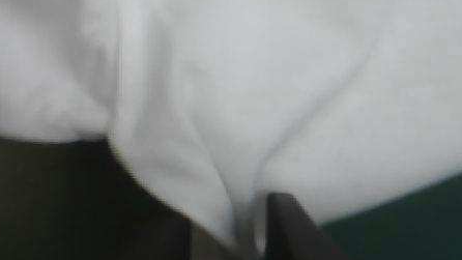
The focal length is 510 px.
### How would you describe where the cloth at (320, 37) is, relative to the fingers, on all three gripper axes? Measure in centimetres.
The cloth at (320, 37) is 2.4 cm right, 3.7 cm up and 3.6 cm forward.

